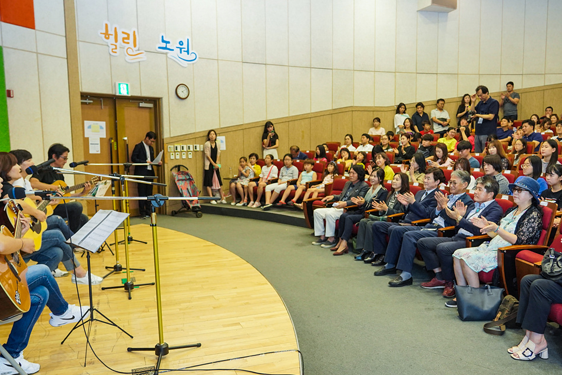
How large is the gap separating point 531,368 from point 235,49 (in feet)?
24.4

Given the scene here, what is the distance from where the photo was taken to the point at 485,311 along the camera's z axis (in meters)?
3.13

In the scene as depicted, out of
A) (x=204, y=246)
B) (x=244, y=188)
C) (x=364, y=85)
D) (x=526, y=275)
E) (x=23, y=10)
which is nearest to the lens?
(x=526, y=275)

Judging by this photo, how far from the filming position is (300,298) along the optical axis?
3.68 meters

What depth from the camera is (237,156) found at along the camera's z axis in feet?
28.8

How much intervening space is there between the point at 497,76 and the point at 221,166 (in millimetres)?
6803

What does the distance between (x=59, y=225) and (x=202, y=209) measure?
416cm

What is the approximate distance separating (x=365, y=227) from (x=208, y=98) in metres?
4.68

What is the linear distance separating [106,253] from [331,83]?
631 centimetres

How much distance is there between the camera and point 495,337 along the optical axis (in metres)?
2.88

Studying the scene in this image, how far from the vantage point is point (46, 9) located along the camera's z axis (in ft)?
21.4

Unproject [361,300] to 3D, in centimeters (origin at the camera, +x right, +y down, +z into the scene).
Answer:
(66, 93, 361)

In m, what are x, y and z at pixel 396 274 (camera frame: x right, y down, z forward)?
(1.14, 0.86, 4.31)

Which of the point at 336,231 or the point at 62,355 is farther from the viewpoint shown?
the point at 336,231

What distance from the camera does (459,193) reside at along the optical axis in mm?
4148

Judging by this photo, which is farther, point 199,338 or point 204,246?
point 204,246

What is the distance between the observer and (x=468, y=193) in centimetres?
430

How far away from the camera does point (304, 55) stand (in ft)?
30.4

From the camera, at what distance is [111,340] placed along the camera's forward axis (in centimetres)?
269

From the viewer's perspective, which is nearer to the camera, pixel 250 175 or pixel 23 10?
pixel 23 10

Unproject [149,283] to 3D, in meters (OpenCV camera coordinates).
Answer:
(-1.09, 0.80, 3.73)

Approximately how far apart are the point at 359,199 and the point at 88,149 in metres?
4.59

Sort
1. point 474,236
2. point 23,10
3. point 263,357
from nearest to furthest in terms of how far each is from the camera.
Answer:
point 263,357
point 474,236
point 23,10
